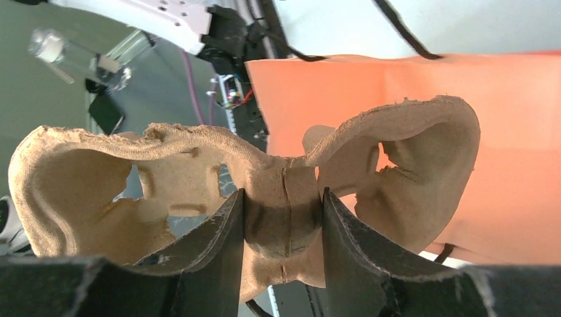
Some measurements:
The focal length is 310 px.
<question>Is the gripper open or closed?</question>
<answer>The gripper is closed, with its black fingers pinching the middle of the brown object.</answer>
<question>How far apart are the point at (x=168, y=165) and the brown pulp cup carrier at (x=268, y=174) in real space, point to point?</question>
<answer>44 millimetres.</answer>
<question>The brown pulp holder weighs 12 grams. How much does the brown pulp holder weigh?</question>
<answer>The brown pulp holder weighs 12 grams.</answer>
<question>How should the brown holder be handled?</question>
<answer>Grip it gently by its raised middle, since too much force could crush or tear the molded material.</answer>
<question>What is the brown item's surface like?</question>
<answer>It has a rough, fibrous look with uneven edges.</answer>
